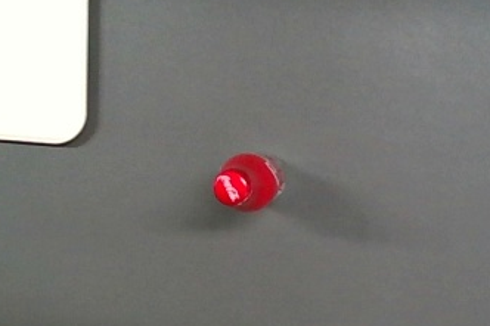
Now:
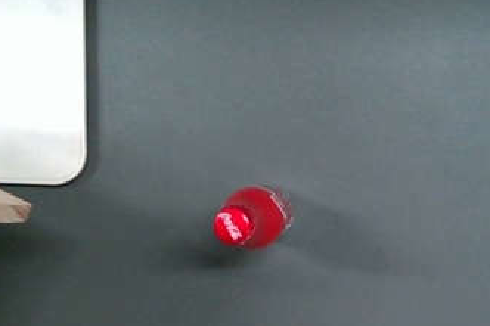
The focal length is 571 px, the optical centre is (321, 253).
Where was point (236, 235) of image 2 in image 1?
[235, 196]
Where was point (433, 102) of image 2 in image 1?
[421, 81]
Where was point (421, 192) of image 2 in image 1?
[406, 166]
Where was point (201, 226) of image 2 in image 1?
[196, 189]
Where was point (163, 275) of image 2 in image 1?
[157, 235]
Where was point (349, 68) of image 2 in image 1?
[343, 45]
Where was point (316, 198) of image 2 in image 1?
[307, 167]
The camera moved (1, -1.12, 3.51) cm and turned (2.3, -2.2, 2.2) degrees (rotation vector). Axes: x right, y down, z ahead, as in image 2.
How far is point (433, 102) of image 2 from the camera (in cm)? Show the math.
Match in image 1: (421, 81)
Lens distortion: small
Corrected for the turn = (421, 81) rotated by (-2.3, 2.2, -2.2) degrees = (436, 100)
Parallax in x = 436 - 433 = 3 px, too small to triangulate
Depth: about 56.0 cm
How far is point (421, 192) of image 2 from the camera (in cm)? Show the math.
Match in image 1: (406, 166)
Lens distortion: small
Corrected for the turn = (406, 166) rotated by (-2.3, 2.2, -2.2) degrees = (425, 185)
Parallax in y = 185 - 192 = -7 px, too small to triangulate
Depth: about 57.1 cm
